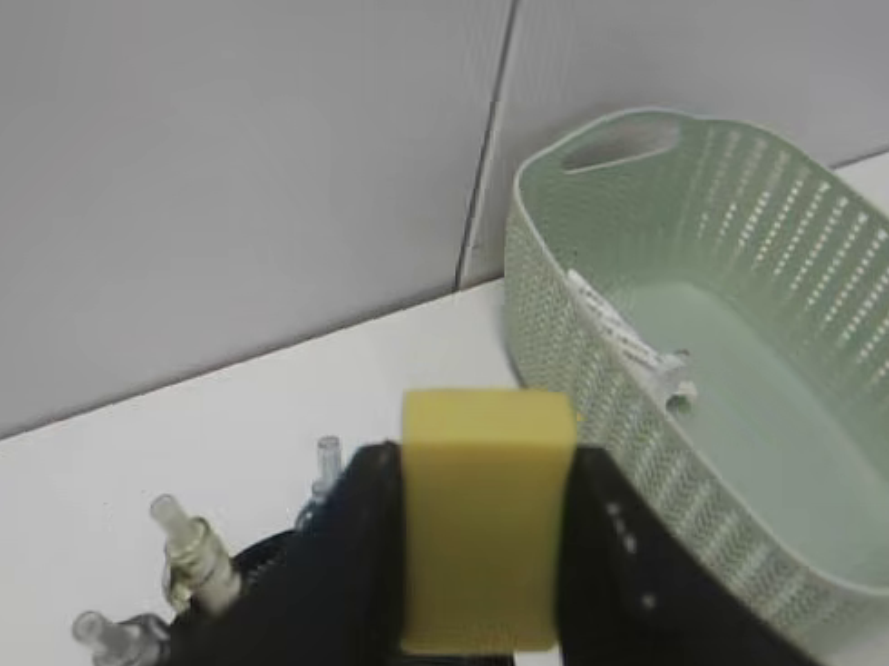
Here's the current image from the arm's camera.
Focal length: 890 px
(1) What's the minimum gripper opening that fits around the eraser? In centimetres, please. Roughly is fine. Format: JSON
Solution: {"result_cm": 2}
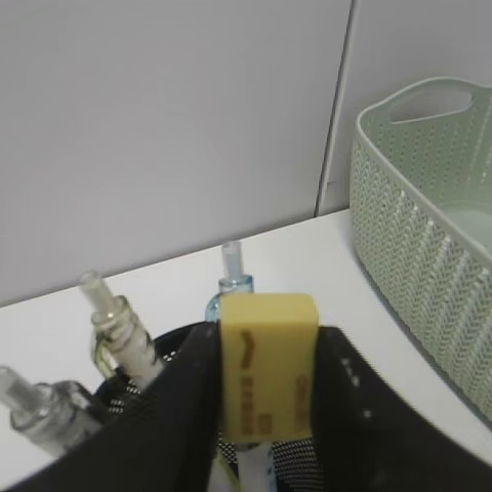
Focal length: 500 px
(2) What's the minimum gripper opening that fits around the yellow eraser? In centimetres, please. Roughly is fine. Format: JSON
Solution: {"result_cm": 2}
